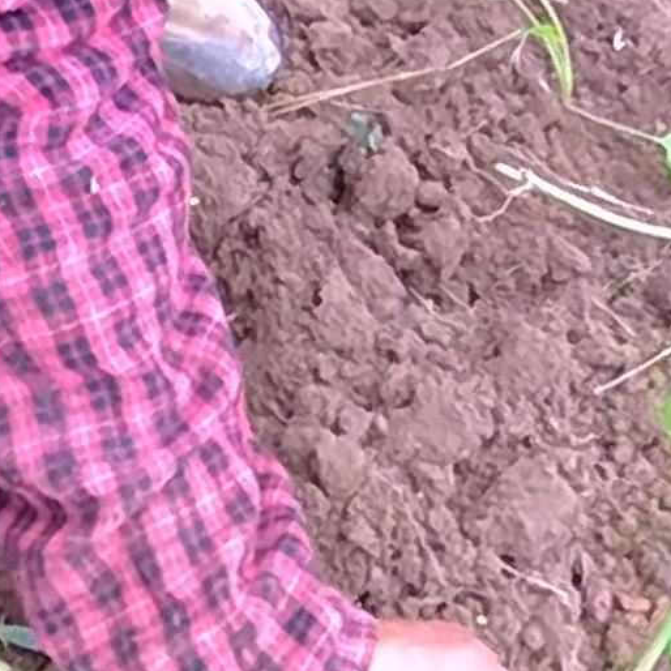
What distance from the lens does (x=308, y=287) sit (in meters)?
0.524

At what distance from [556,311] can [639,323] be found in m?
0.042

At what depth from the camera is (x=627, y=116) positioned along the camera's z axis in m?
0.674

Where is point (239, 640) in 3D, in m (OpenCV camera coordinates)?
(-0.027, 0.084, 0.305)

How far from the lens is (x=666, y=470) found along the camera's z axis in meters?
0.516

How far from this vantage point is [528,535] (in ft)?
1.494

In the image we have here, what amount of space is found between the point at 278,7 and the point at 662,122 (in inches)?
10.56

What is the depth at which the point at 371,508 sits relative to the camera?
434mm

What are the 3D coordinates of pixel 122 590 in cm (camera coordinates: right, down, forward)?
(-6.2, 7.3, 31.6)

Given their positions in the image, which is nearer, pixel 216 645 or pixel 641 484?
pixel 216 645

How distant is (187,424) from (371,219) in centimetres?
28.5

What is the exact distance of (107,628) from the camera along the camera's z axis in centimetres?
31.5

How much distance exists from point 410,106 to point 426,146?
0.028 metres

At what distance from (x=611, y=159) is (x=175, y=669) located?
47.2cm

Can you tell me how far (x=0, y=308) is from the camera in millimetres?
288

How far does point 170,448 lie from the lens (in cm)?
30.8

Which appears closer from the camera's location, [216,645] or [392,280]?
[216,645]

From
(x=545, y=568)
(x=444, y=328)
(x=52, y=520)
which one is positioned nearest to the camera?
(x=52, y=520)

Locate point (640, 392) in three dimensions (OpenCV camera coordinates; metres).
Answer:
(0.150, 0.027, 0.519)

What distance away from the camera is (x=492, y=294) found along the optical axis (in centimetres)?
58.3

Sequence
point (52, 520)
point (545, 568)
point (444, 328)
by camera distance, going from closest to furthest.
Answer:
point (52, 520) → point (545, 568) → point (444, 328)

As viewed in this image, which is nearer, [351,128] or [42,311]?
[42,311]

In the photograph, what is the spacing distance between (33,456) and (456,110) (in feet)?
1.320
